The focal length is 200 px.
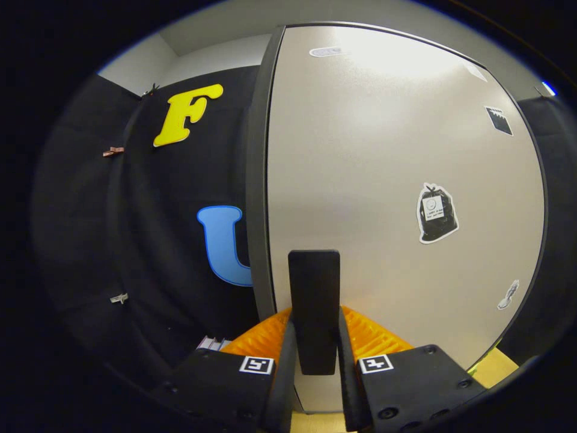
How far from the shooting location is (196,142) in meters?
0.619

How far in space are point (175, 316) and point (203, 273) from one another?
0.988 feet

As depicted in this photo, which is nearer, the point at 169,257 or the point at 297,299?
the point at 297,299

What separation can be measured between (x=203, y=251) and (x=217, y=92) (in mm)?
687

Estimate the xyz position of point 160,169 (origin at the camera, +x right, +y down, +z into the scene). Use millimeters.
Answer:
(-508, -212, 634)

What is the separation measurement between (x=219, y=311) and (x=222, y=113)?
32.69 inches

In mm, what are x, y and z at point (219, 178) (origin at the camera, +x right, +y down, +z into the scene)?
(-231, -142, 617)

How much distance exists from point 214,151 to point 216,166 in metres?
0.062

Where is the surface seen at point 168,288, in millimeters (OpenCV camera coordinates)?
(-492, 312, 631)

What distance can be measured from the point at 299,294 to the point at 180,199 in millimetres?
663

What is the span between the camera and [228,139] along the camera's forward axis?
0.608 meters

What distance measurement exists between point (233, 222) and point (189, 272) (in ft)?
0.926

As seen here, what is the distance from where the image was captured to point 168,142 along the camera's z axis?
2.045ft

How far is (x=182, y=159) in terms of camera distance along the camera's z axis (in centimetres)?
62.6

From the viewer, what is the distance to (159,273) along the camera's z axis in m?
0.632

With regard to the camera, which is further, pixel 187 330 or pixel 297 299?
pixel 187 330

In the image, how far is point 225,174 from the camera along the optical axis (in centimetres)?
61.5

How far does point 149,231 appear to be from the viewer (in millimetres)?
631

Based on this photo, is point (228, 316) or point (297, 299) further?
point (228, 316)

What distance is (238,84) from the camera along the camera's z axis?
1.940ft

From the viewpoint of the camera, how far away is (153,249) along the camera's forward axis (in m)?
0.631
